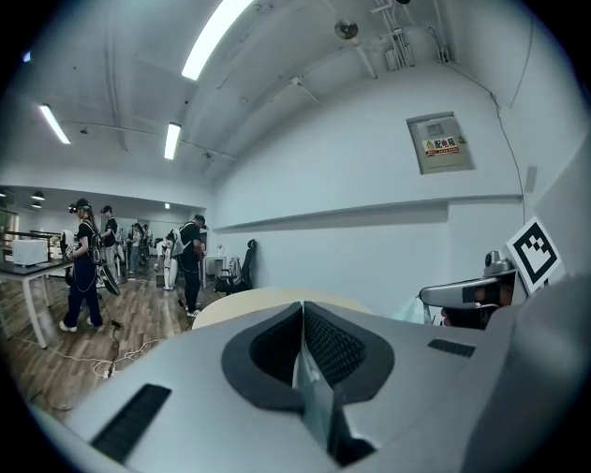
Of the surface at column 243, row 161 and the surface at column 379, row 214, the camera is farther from the surface at column 243, row 161.
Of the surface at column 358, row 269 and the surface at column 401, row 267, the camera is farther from the surface at column 358, row 269.
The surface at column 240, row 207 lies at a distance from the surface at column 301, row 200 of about 146 cm.
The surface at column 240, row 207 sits 252 cm from the camera.
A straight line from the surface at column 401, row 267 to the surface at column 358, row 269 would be 38 cm long.
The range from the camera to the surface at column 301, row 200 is 156 cm.
